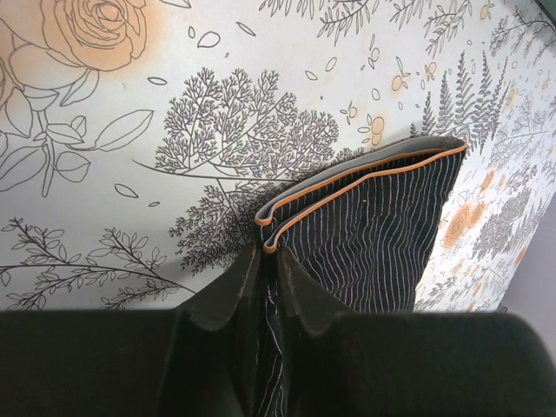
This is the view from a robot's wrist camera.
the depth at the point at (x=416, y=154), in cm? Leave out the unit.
20.4
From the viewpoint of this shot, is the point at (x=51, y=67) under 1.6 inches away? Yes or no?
No.
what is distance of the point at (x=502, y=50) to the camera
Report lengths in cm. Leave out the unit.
24.3
